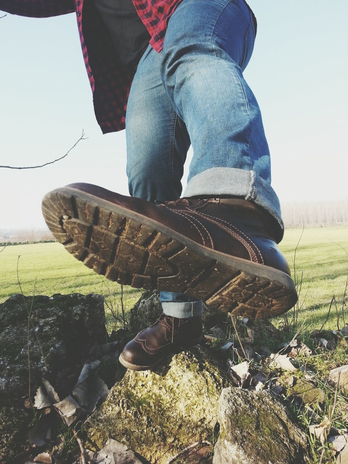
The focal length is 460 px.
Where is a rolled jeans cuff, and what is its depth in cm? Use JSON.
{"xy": [235, 188], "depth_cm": 68.5}
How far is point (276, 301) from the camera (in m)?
0.656
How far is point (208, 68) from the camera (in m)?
0.724
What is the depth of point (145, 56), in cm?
92.4
